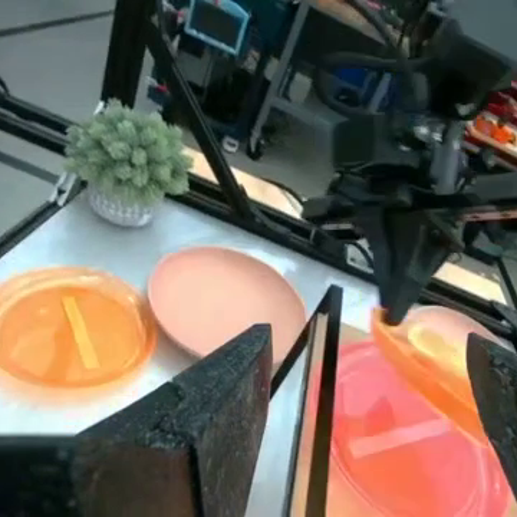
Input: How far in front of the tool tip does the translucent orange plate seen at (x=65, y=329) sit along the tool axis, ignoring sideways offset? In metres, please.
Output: Approximately 0.298 m.
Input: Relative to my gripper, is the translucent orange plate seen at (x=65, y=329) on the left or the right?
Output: Should be left.
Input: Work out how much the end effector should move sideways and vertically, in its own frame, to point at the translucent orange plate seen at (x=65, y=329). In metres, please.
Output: It's 0.252 m left and 0.161 m down.
